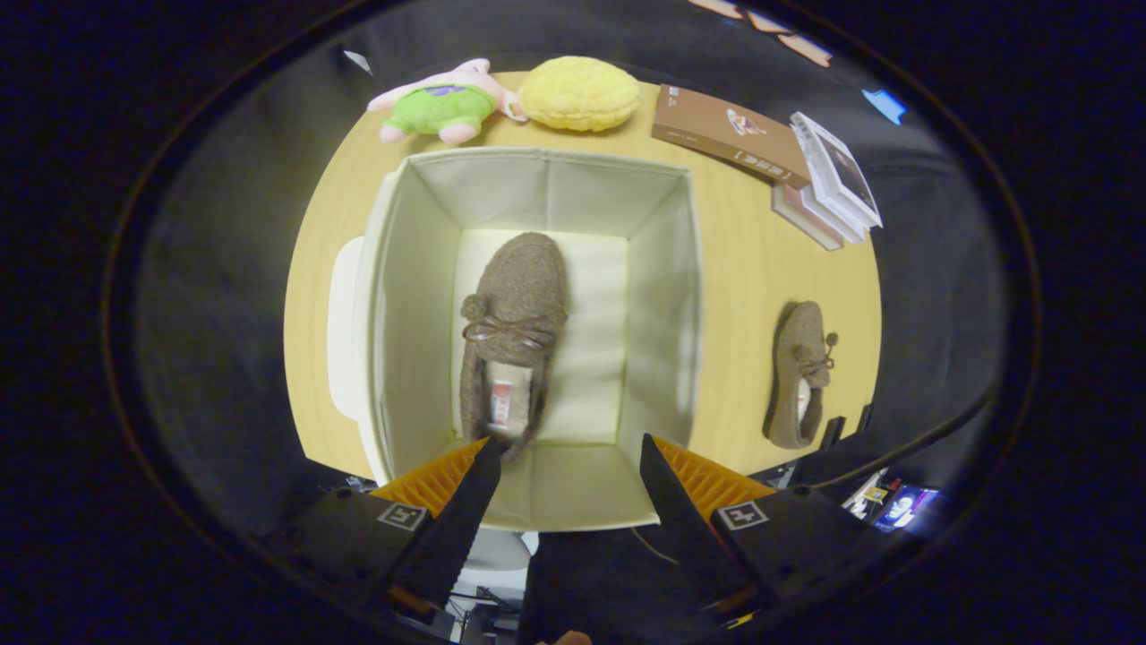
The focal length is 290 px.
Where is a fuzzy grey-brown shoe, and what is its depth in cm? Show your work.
Location: (515, 307)
Edge pixels: (463, 332), (551, 355)
Size in pixels = sqrt((551 - 463)^2 + (355 - 332)^2) = 91 px
Physical size: about 7.1 cm
Depth = focal length * physical size / size in pixels = 290 * 7.1 / 91 = 22.6 cm
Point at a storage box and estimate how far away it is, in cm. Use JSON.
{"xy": [467, 195], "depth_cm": 20.5}
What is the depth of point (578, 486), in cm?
20.9
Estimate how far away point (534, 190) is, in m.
0.204
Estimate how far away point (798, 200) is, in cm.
32.9
